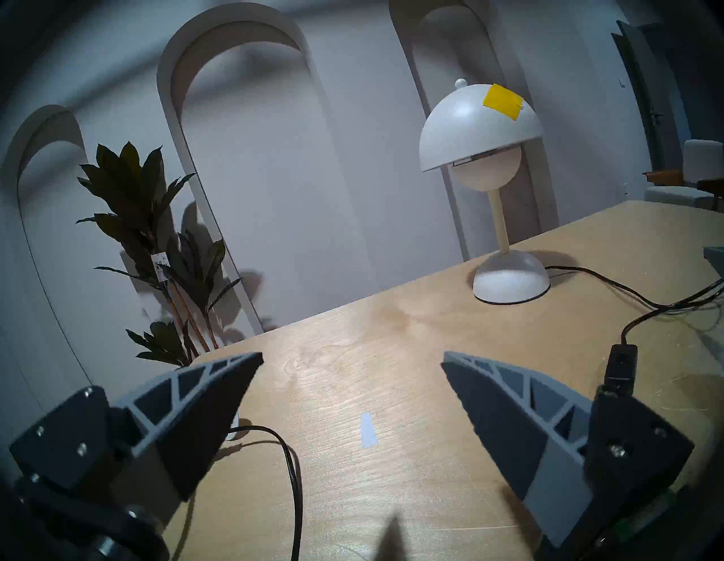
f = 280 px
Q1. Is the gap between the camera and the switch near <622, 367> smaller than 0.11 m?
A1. No

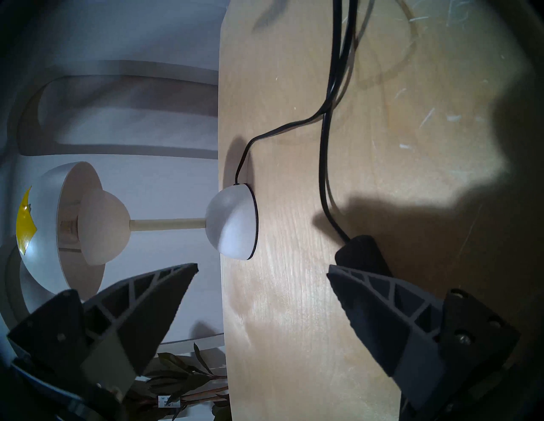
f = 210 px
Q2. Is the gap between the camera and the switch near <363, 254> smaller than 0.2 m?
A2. Yes

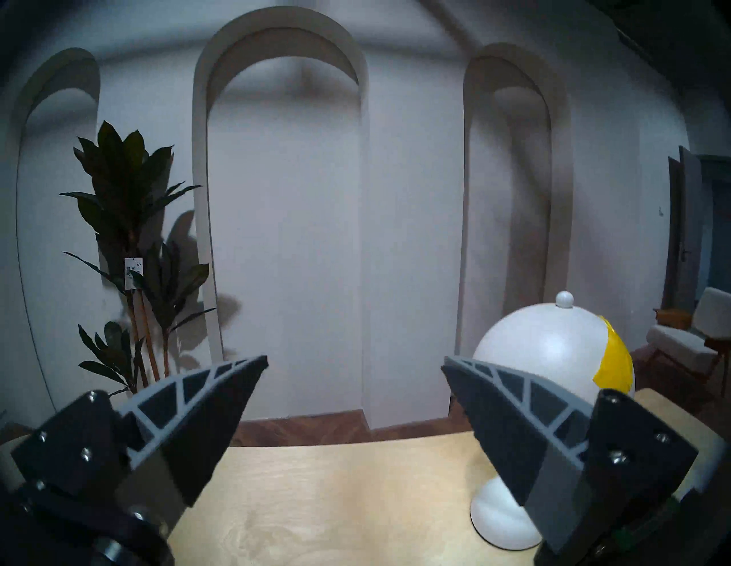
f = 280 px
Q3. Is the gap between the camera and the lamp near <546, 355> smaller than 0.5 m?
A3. Yes

